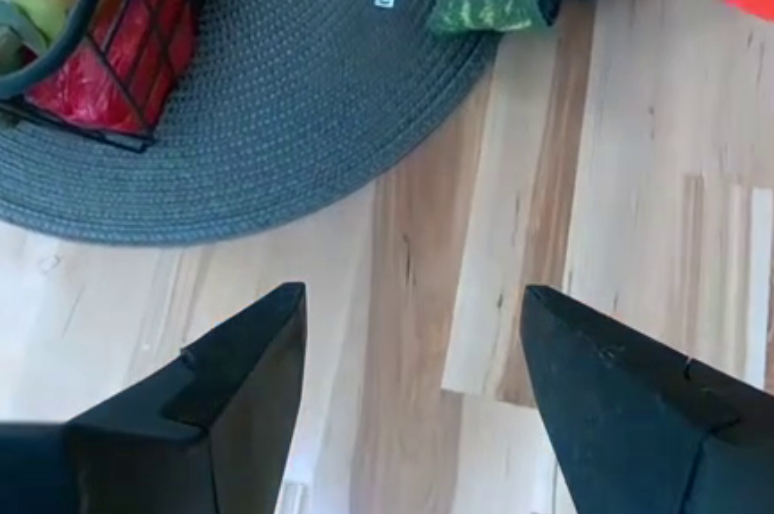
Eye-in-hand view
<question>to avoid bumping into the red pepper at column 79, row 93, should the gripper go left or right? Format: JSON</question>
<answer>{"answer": "right"}</answer>
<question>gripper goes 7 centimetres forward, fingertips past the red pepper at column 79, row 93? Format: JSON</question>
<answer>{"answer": false}</answer>
